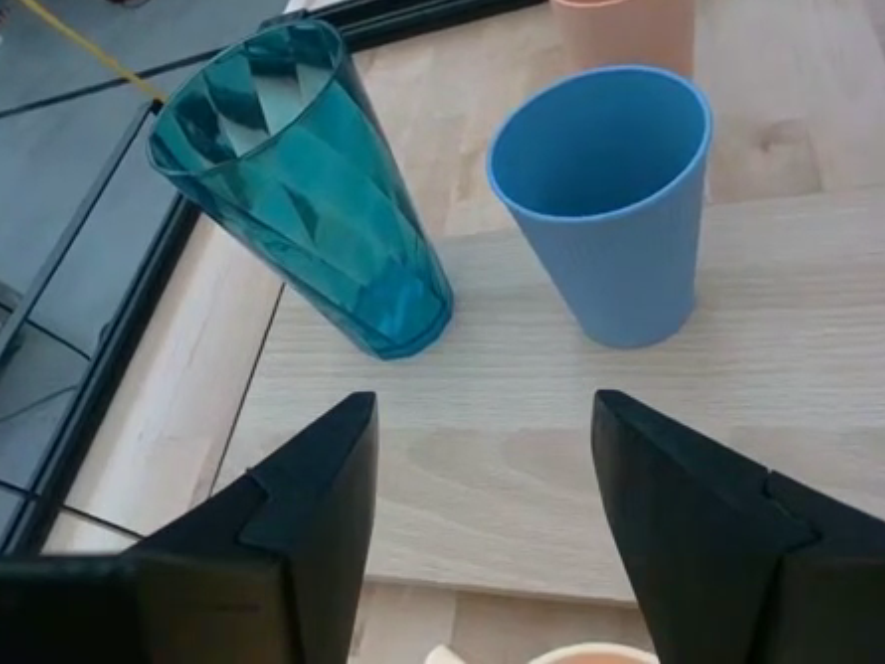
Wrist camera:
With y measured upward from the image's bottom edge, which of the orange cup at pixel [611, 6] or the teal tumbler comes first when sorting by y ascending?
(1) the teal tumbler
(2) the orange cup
1
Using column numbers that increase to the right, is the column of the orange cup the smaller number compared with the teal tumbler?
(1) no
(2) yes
1
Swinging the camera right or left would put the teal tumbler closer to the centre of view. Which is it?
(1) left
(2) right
1
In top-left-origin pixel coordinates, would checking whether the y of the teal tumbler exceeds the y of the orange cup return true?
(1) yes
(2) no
1
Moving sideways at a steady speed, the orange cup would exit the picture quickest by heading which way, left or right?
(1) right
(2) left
1
